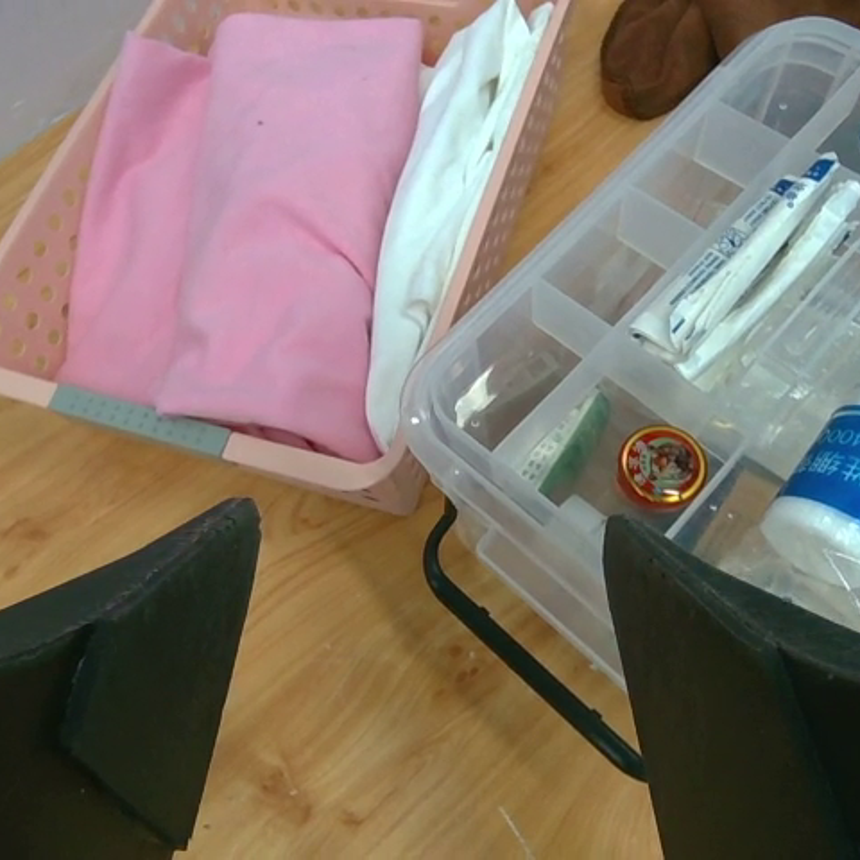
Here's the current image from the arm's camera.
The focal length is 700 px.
Operator: What's the distance from my viewpoint to the pink slatted basket located at (x=4, y=341)? (Unit: centimetres)
Robot: 31.5 centimeters
Operator: I want to know how far the dark handle located at (x=475, y=617) is from the camera. (Unit: centimetres)
Robot: 28.7 centimeters
Operator: Forward distance along the gripper's pointing direction, fingertips to the small red tin located at (x=662, y=473)? (Unit: centimetres)
Robot: 4.1 centimeters
Operator: Is the pointing axis of your fingers within 3.9 centimeters of the small red tin located at (x=662, y=473)?
Robot: no
Operator: What left-right shift would put the TCP in line with the dark handle located at (x=475, y=617)? (Unit: centimetres)
Robot: right 1.8 centimeters
